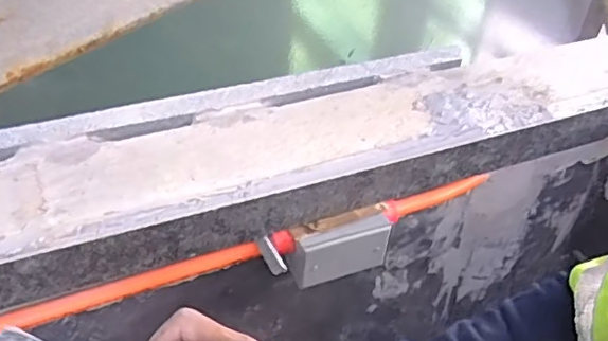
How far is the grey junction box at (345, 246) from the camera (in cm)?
73.2
